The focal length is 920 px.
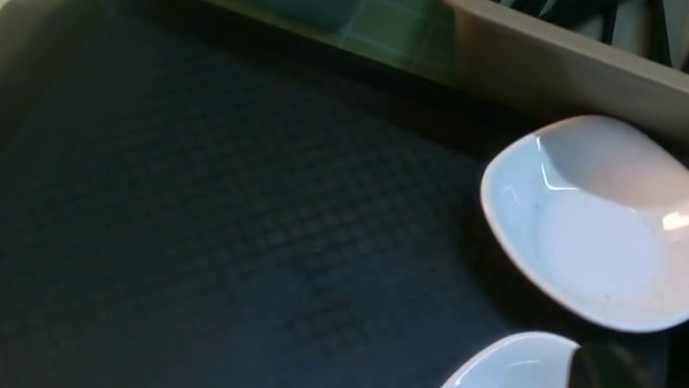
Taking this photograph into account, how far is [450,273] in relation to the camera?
0.471 m

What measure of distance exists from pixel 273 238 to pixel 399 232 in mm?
66

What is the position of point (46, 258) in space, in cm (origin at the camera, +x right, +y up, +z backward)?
(-14.3, -3.1, -44.8)

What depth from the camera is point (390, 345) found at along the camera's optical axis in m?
0.442

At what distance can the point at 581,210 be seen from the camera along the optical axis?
0.502 meters

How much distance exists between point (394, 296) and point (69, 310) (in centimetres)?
15.4

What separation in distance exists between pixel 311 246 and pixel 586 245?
0.477ft

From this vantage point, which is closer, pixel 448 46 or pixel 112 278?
pixel 112 278

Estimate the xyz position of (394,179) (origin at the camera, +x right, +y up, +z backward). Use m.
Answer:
(0.027, 0.008, -0.502)

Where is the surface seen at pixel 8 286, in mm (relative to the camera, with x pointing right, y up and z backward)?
(-157, -43, -437)

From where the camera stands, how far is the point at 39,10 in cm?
51.3

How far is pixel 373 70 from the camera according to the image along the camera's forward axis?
535 mm

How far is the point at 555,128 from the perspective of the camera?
19.91 inches

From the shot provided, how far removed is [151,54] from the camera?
1.764ft

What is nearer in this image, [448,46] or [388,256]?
[388,256]

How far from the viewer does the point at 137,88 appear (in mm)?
521

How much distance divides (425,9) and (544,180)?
0.150 meters

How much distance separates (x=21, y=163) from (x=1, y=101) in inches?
1.34

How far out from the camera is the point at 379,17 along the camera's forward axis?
1.901 ft

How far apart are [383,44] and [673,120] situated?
0.582 feet
